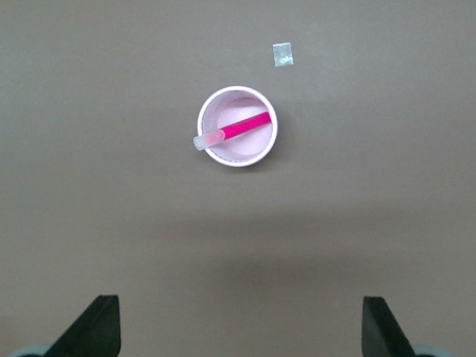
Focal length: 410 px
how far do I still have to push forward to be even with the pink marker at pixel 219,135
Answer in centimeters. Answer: About 30.4 cm, forward only.
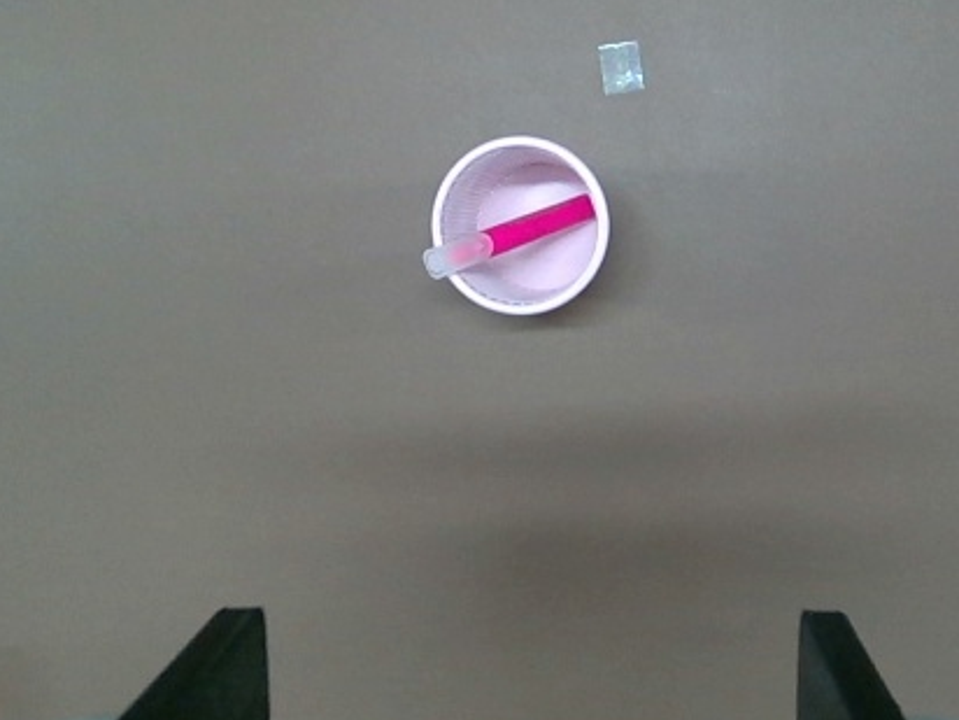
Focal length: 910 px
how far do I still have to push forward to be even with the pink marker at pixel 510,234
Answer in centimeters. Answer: About 32.3 cm, forward only.
